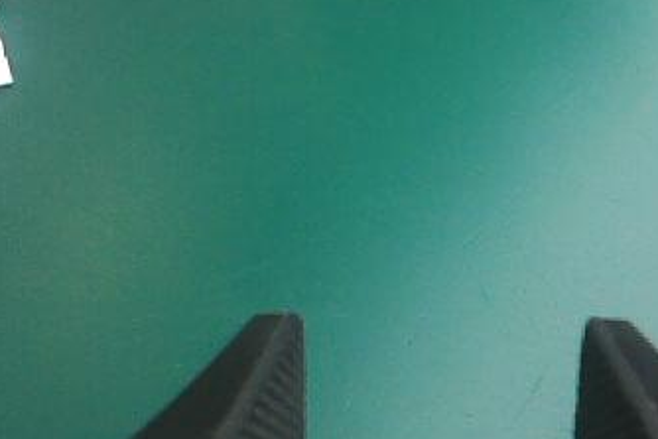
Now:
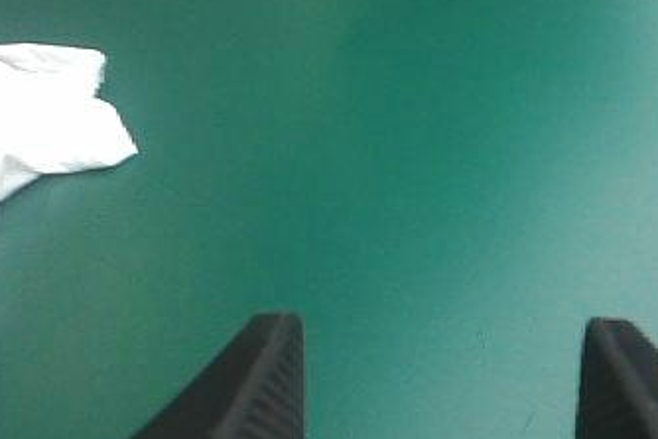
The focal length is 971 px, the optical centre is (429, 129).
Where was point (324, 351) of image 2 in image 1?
[321, 309]
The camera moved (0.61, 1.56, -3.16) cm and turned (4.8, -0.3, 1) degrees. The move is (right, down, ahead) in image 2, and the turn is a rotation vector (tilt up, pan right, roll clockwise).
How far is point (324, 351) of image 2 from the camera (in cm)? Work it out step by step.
In image 1: (321, 309)
Lens distortion: small
With the camera's turn undone = (321, 309) rotated by (-4.8, 0.3, -1) degrees = (328, 396)
Shift in y = 396 - 351 = 45 px
Pixels from centre = 396 - 129 = 267 px
Depth = (focal length · move down - pixels from centre · move ahead) / shift = (971 · 1.56 - 267 · (-3.16)) / 45 = (1514.76 - (-843.72)) / 45 = 2358.48 / 45 = 52.4 cm
